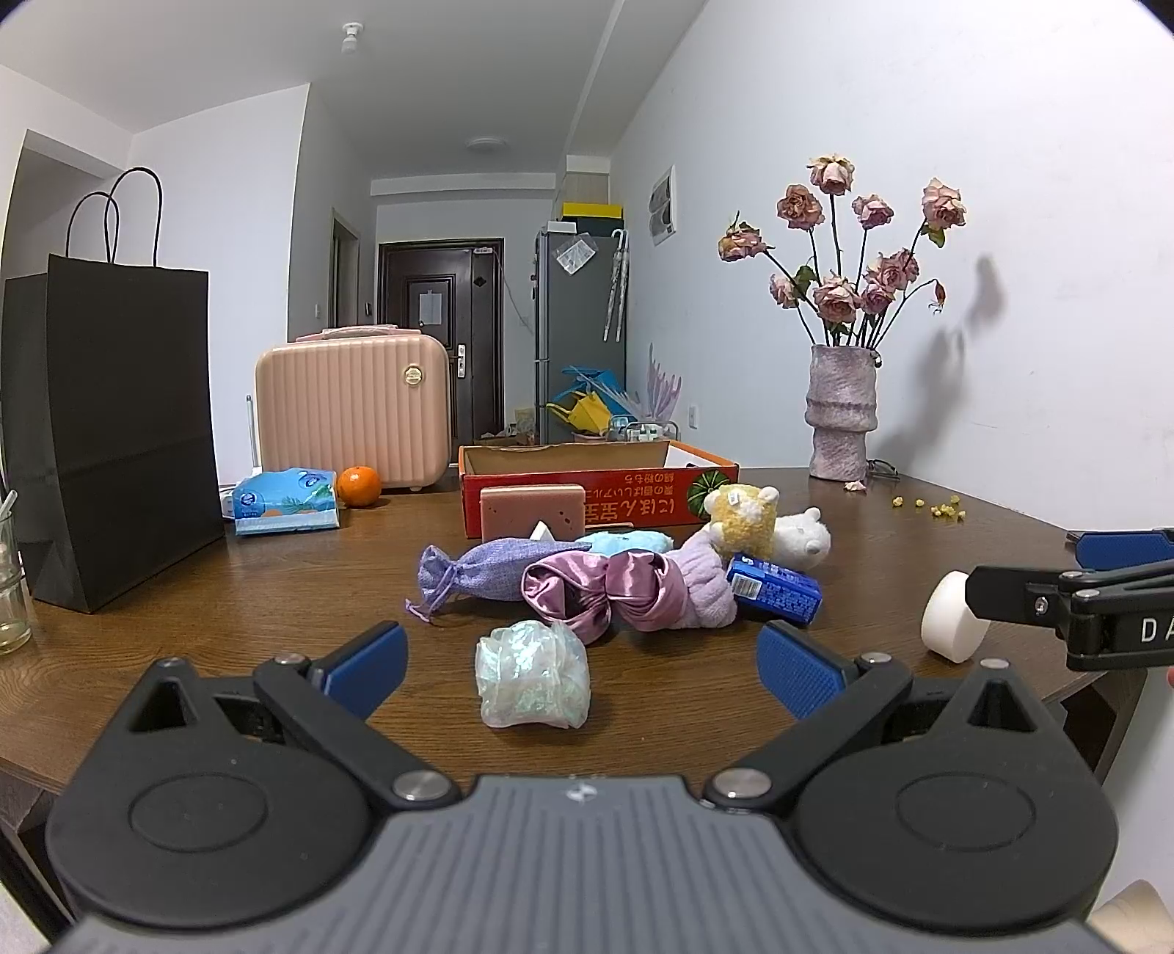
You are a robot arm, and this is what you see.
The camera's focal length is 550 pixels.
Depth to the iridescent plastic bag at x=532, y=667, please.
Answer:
About 25.4 cm.
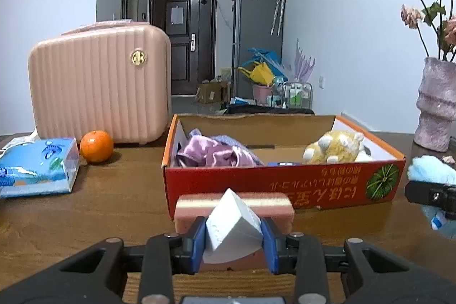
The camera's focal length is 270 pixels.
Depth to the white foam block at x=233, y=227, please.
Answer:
About 12.4 cm.
